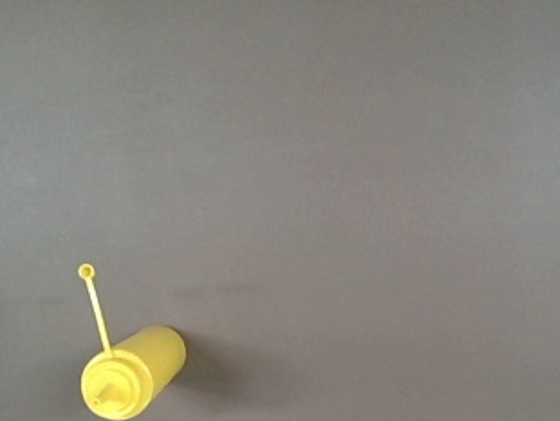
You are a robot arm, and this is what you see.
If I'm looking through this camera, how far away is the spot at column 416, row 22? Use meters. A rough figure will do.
around 0.59 meters

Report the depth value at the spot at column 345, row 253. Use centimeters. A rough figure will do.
around 58 centimeters

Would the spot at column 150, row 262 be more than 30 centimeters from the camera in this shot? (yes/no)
yes

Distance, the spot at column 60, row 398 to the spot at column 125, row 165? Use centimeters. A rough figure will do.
around 21 centimeters

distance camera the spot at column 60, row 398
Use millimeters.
around 597 millimeters

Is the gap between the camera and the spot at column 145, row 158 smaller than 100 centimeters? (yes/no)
yes

